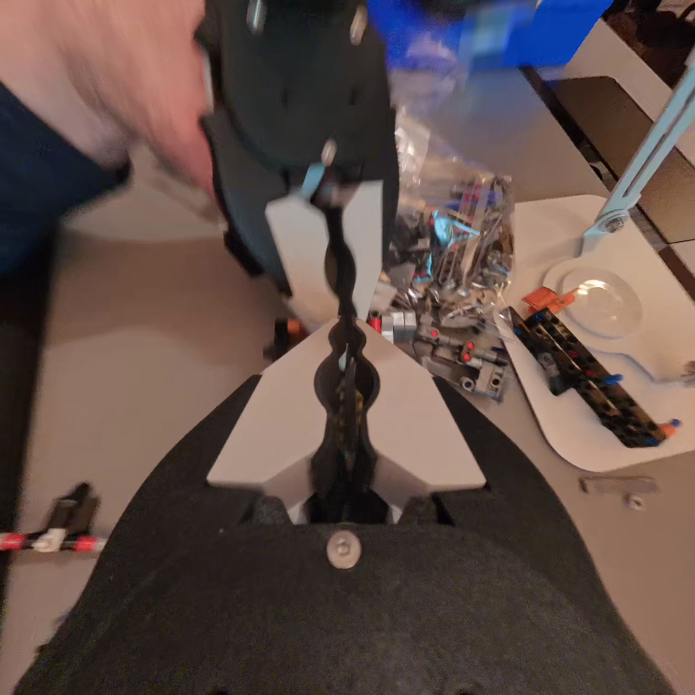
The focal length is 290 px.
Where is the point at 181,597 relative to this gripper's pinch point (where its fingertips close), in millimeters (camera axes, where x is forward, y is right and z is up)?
(-109, -25, -52)

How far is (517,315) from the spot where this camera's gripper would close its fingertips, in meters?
0.147

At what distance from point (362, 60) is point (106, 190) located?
0.168 metres

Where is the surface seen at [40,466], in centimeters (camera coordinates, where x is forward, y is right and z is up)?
(17.7, -18.7, -7.2)

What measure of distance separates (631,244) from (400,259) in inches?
8.56

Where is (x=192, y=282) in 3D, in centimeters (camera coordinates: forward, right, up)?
(22.8, -12.1, 5.1)

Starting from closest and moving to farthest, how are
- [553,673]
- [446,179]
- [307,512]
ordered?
[553,673] < [307,512] < [446,179]

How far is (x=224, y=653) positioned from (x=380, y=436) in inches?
1.85

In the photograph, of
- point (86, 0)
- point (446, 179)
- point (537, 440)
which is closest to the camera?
point (86, 0)

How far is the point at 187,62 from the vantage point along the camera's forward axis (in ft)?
0.353

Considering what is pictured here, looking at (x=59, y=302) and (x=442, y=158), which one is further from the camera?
(x=442, y=158)

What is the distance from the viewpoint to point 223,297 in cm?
22.5

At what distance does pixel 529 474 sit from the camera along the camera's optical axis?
0.066 meters

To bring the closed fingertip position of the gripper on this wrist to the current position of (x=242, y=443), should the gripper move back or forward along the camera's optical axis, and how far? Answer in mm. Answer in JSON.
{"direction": "back", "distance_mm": 81}

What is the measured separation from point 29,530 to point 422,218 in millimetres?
323

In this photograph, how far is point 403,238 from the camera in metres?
0.228

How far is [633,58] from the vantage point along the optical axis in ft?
1.258

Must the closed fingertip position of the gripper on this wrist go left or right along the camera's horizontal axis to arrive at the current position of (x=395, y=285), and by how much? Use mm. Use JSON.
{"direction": "right", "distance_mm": 35}

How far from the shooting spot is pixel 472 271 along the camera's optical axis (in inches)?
8.44

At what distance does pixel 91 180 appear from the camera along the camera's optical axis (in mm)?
166

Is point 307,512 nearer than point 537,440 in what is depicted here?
Yes

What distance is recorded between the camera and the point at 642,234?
27.3cm

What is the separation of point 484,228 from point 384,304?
9.7cm

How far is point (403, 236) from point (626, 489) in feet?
0.748

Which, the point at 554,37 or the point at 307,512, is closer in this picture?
the point at 307,512

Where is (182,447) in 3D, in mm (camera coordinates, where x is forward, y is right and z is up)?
(71, -40, -24)

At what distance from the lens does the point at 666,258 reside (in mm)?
264
